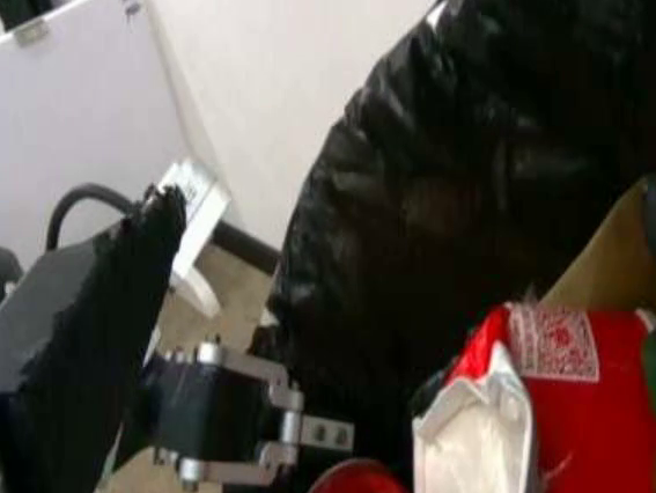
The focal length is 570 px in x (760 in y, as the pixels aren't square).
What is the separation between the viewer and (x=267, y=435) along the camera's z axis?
0.238 m

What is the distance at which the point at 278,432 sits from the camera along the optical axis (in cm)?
24.2

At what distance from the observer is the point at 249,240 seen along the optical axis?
1104mm

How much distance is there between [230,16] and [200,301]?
407 mm

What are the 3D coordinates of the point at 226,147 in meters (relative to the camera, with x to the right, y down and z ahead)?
(-0.177, -0.132, 1.005)

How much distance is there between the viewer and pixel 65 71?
0.889m

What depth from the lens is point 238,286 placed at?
1105mm

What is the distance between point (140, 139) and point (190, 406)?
0.846 meters

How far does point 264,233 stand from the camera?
1048 millimetres

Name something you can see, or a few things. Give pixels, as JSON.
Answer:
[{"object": "brown paper bag", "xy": [625, 258]}, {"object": "red-and-white packet", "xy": [573, 442]}, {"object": "white paper bag", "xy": [476, 475]}]

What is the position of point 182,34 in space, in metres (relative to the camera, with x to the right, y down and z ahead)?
(-0.239, -0.264, 0.939)

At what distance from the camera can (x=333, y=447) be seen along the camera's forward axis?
0.849 feet

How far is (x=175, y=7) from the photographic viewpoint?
921mm

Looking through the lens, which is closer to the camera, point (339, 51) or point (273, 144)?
point (339, 51)

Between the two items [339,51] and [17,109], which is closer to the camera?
[339,51]

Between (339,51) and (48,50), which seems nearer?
(339,51)

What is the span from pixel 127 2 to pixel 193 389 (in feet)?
2.752

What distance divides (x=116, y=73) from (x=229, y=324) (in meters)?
0.374
